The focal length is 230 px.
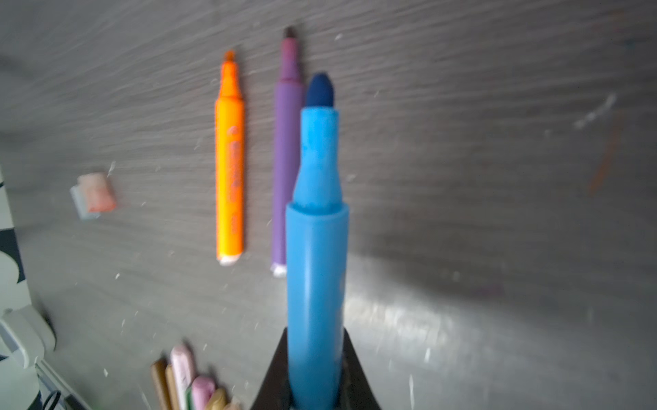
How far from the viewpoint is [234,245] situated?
0.501 feet

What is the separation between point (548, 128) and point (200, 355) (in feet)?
0.897

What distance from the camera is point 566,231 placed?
8.5 centimetres

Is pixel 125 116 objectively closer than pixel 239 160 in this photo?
No

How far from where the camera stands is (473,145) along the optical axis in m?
0.095

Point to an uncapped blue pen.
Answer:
(317,248)

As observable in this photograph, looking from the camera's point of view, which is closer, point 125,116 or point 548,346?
point 548,346

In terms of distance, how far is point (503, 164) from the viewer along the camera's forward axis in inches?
3.59

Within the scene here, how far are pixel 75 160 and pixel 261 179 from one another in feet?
0.928

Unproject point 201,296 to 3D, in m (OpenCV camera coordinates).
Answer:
(-0.096, 0.071, 0.194)

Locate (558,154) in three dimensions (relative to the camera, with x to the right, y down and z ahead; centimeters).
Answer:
(8.8, -1.8, 8.3)

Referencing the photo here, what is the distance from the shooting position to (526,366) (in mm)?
97

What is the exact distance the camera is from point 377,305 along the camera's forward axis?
12.4 cm

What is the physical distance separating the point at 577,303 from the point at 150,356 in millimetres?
351

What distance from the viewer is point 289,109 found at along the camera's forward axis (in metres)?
0.116

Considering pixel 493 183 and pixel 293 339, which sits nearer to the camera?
pixel 293 339

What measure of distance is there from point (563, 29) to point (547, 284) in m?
0.086

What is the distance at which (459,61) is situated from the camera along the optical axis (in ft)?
0.305
